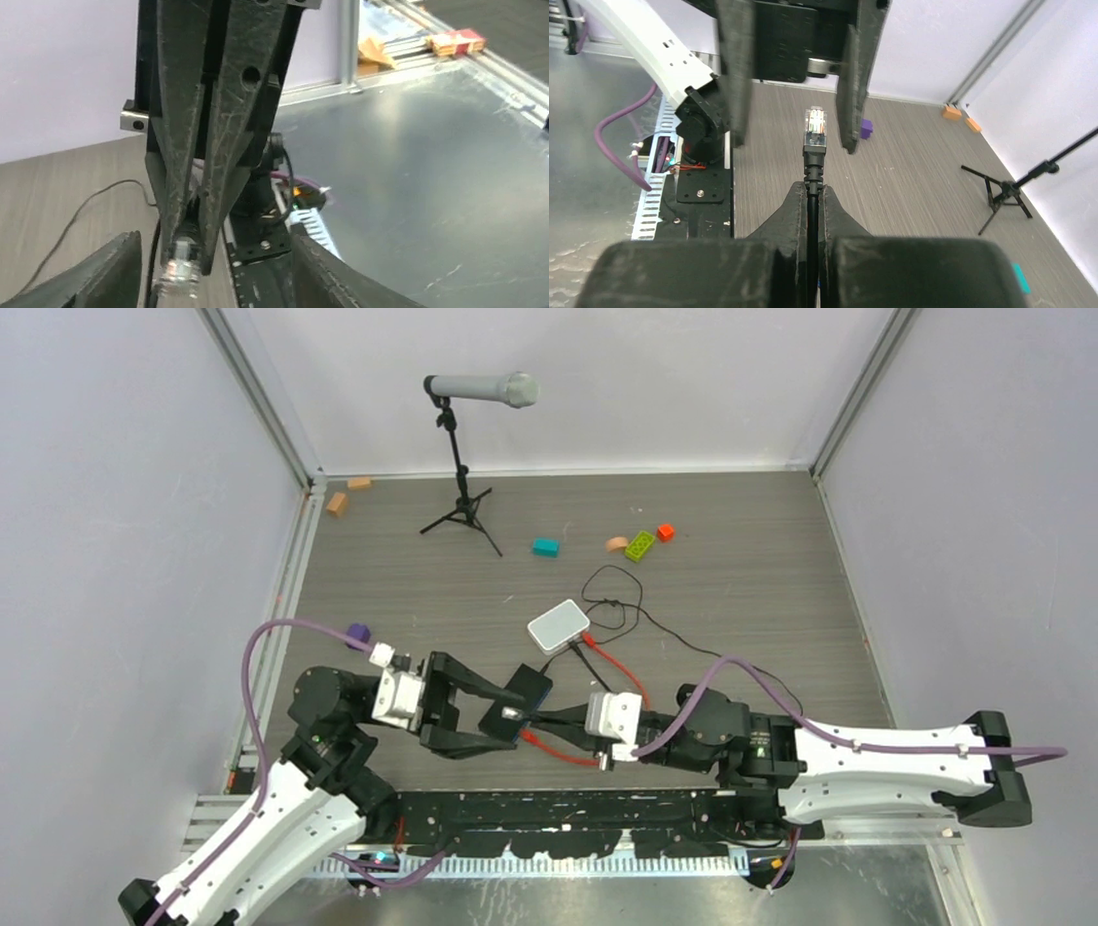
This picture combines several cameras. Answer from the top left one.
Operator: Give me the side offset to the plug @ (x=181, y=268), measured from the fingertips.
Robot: Left by 12 mm.
